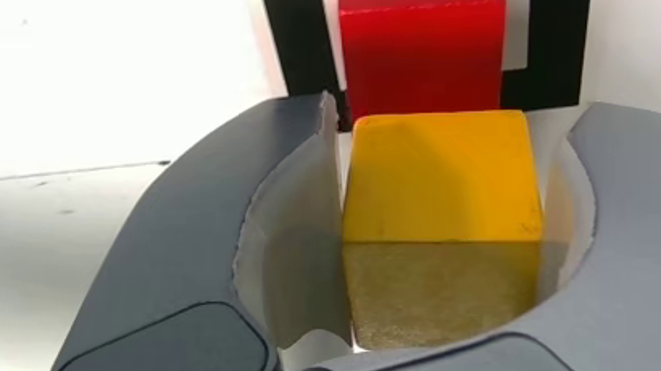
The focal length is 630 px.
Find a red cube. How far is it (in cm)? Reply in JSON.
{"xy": [421, 13], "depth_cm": 14.3}
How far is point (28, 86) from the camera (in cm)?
21.3
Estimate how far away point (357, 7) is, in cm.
14.5
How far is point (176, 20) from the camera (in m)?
0.20
